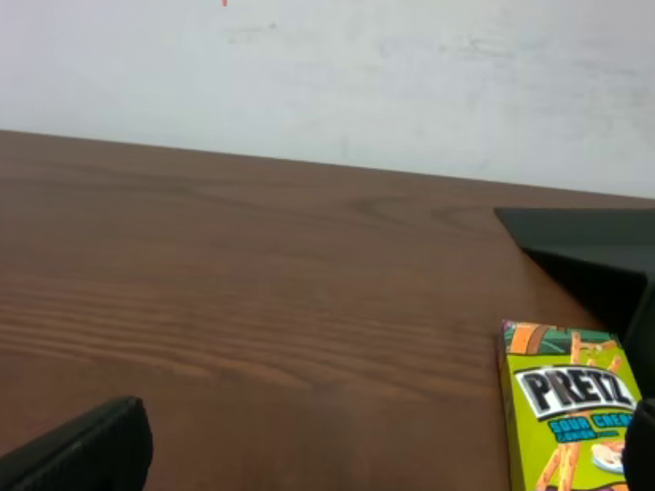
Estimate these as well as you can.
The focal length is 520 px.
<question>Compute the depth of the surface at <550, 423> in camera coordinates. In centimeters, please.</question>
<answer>About 26.0 cm.</answer>
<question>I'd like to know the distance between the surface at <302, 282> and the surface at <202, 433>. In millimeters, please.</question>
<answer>Estimated: 153 mm.</answer>
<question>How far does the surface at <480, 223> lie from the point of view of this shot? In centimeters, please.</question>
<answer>51.3 cm or so.</answer>
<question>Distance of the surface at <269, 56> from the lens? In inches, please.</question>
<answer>The depth is 23.2 in.</answer>
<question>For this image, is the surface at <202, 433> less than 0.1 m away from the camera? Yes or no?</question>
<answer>no</answer>
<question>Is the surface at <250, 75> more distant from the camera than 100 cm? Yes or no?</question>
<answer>no</answer>
